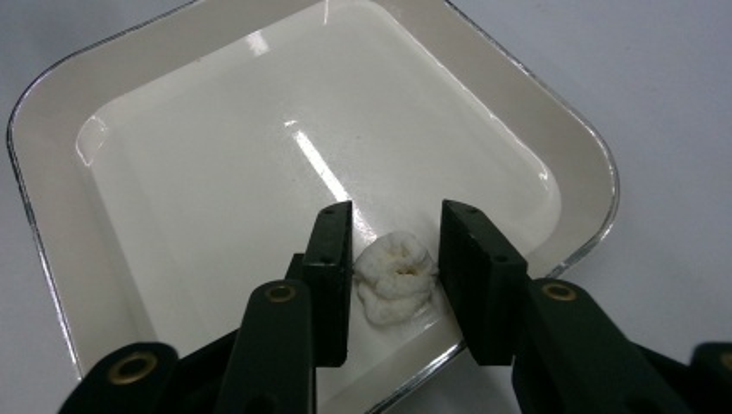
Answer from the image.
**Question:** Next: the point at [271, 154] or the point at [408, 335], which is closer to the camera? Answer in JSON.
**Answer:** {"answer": "point at [408, 335]"}

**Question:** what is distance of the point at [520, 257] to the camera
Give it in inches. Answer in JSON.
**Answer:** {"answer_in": 3}

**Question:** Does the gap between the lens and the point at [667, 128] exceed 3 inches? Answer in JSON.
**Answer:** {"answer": true}

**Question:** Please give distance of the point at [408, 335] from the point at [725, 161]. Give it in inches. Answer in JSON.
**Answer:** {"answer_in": 5}

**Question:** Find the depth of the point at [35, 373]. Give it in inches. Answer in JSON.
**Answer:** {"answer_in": 4}

